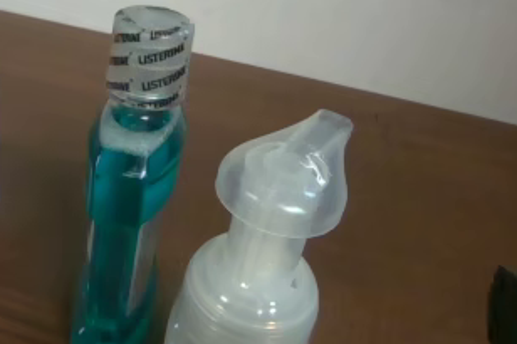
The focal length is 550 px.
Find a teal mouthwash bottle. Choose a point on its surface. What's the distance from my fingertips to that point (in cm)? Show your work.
Where the fingertips would meet: at (183, 308), depth: about 9.5 cm
Teal mouthwash bottle: at (140, 130), depth: about 20.9 cm
Forward = object depth - fingertip depth = 20.9 - 9.5 = 11.4 cm
Right of the fingertips: about -1.7 cm
Down from the fingertips: about -2.7 cm
Total distance = sqrt(forward^2 + right^2 + down^2) = sqrt(11.4^2 + (-1.7)^2 + (-2.7)^2) = 11.8 cm
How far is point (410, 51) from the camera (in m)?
0.581
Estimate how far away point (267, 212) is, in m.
0.148
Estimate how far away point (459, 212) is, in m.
0.437
